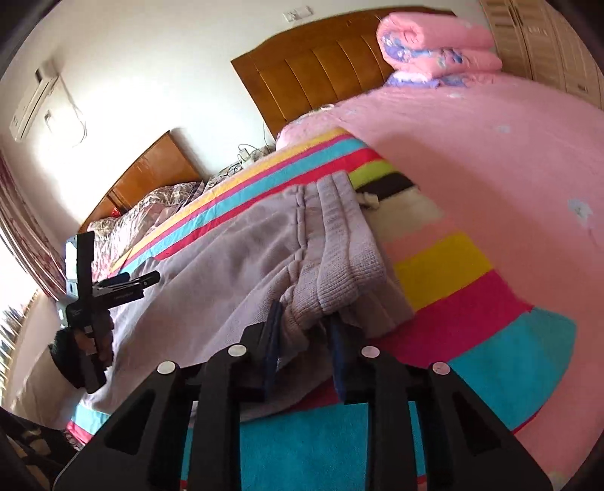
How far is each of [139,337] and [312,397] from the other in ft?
0.751

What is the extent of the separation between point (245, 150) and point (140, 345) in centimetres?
132.7

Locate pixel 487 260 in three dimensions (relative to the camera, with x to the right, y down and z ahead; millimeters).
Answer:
(136, 8, 132)

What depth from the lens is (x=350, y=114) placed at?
2.898 ft

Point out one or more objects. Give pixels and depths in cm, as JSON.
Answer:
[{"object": "bed", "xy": [491, 159], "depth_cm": 31.4}, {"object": "ribbed waistband", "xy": [347, 249], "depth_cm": 13.5}, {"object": "pants", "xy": [242, 242], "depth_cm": 22.4}]

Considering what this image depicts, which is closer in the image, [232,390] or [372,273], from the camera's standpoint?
[232,390]

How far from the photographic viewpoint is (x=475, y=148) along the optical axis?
35.9cm

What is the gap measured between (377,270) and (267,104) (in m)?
1.428

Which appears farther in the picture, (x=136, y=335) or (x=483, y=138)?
(x=483, y=138)

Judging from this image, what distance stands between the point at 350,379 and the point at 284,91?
1456 millimetres

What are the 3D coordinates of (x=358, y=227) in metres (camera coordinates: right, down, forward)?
(0.036, -0.015, 0.154)

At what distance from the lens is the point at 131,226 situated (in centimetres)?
126.4

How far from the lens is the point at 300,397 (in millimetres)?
125

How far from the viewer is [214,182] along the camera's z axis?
1.382 metres

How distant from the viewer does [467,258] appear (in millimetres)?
143

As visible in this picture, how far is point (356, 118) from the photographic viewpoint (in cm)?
80.9

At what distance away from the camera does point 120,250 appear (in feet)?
4.116

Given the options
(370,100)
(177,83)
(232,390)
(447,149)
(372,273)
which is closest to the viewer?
(232,390)
